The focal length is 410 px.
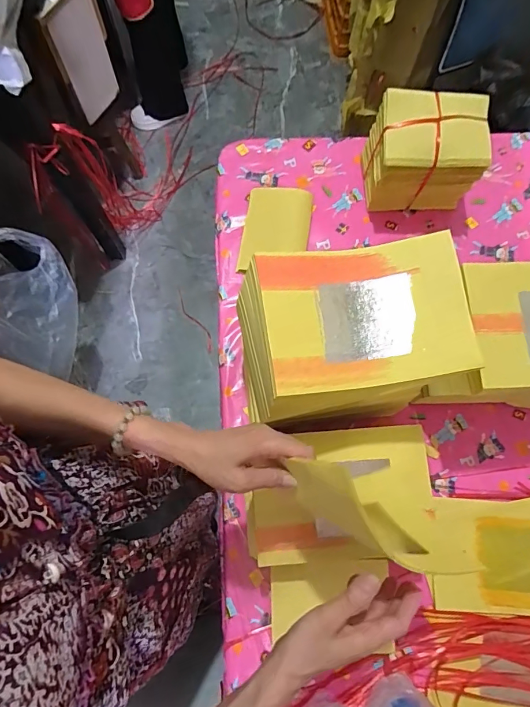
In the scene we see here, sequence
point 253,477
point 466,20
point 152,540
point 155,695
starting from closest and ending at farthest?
point 253,477
point 152,540
point 155,695
point 466,20

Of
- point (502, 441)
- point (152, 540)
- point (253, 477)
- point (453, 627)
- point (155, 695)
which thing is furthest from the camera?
point (155, 695)

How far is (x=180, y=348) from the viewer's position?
1465mm

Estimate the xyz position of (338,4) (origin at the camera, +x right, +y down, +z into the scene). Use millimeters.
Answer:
(283, -1325, 1688)

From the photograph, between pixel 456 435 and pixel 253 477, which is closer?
pixel 253 477

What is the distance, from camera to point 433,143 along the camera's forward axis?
0.646 meters

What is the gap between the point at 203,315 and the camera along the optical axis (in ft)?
4.898

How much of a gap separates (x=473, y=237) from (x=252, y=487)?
637mm

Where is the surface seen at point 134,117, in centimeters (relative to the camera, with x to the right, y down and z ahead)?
(-50.3, -89.7, 166.3)

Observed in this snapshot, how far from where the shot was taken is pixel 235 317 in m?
0.700

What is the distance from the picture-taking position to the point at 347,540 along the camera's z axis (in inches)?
19.04

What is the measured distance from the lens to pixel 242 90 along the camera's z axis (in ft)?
5.762

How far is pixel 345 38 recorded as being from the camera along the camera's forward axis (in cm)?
170.4

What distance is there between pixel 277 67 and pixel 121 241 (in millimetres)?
966

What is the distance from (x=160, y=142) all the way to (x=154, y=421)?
1.664 metres

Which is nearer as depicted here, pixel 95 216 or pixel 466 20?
pixel 466 20

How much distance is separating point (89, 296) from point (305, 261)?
131.5 centimetres

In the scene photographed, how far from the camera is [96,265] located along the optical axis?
1.520 m

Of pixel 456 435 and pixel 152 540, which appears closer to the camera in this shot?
pixel 152 540

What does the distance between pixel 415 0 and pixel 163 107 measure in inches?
36.46

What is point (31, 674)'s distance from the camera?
20.4cm

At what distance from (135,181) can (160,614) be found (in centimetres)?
159.1

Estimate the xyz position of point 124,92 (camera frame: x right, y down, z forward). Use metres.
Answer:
(-0.513, -0.941, 1.587)
